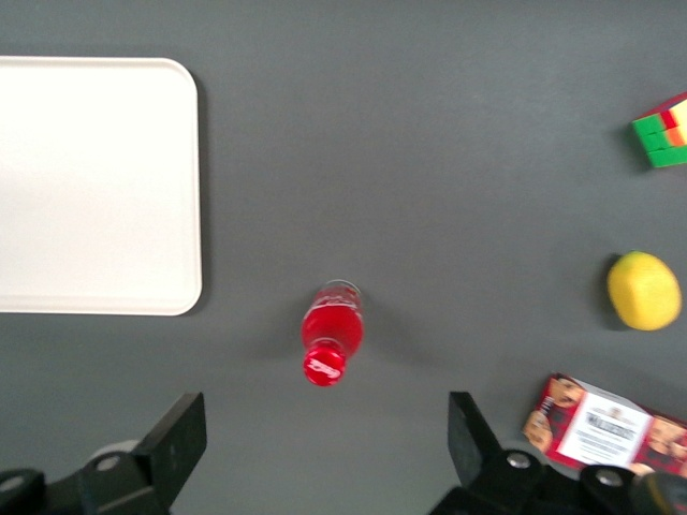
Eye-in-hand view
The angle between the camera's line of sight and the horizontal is 82 degrees.
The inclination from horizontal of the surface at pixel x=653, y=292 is 6 degrees.
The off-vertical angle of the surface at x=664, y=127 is 2 degrees.
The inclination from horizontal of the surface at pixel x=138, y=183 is 0 degrees.
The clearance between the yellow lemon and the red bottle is 10 inches.
